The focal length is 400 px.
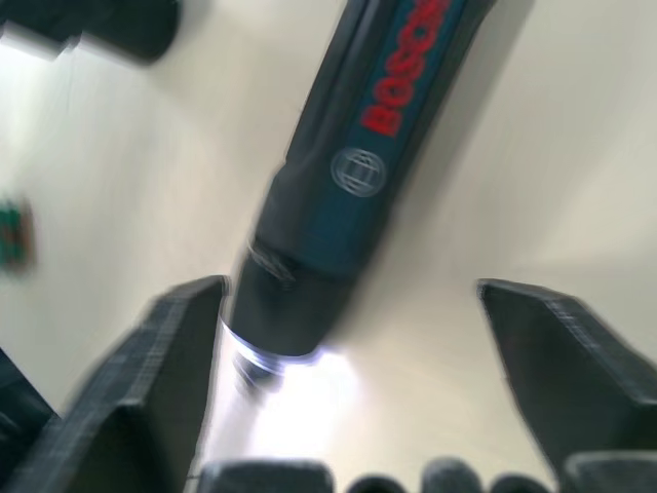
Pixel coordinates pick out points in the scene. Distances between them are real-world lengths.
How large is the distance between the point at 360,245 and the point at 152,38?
0.527ft

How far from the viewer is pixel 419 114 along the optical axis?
120 millimetres

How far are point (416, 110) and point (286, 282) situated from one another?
66mm

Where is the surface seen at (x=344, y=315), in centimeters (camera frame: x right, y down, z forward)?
(0.7, 2.8, 15.3)

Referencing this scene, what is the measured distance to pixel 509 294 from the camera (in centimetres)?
9.4

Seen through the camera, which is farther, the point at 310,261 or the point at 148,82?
the point at 148,82

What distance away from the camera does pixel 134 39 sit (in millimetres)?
194

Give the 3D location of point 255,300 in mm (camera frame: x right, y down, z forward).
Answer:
(-24, 19, 131)

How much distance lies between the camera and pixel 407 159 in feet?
0.408

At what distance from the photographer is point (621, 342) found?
6.8 centimetres

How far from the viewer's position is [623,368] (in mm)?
63

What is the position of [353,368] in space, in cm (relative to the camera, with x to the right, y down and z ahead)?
(1.0, 4.7, 15.2)

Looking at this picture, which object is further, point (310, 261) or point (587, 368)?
point (310, 261)

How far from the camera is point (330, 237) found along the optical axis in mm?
121

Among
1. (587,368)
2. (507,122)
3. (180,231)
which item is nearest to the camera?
(587,368)

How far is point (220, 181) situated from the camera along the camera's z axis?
7.37 inches

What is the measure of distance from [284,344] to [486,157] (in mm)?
91

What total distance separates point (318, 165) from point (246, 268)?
0.139 ft

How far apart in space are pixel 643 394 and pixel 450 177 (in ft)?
0.298

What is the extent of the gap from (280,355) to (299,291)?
0.024 metres

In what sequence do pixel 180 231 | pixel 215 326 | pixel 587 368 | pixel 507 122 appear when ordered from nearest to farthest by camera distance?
1. pixel 587 368
2. pixel 215 326
3. pixel 507 122
4. pixel 180 231

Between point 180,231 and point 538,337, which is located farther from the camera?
point 180,231

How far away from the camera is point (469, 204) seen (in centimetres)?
13.4
